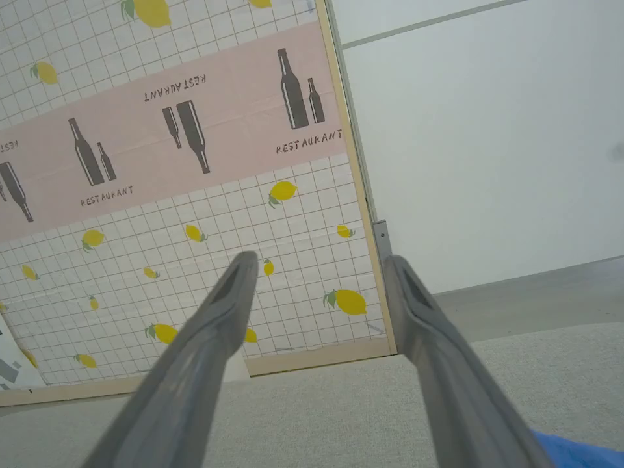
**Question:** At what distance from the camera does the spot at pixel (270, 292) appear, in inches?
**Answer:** 37.6 inches

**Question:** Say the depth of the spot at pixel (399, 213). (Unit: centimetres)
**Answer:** 102.6 centimetres

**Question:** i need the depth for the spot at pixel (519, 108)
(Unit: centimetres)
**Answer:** 91.7 centimetres

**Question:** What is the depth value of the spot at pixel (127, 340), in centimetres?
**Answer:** 105.3 centimetres

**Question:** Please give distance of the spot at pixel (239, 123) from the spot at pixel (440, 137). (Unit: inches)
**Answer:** 23.0 inches

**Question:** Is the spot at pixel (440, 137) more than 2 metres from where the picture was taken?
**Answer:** no

